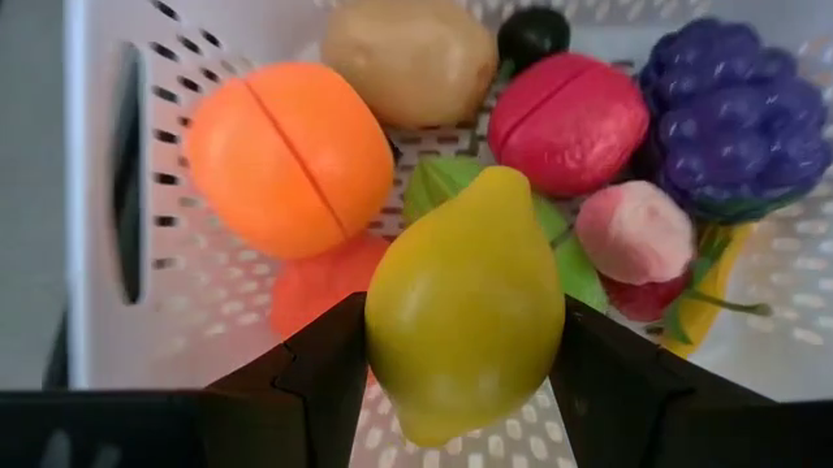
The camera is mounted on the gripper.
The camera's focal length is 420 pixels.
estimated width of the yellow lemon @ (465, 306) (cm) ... 4.1
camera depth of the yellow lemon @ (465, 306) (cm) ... 7.5
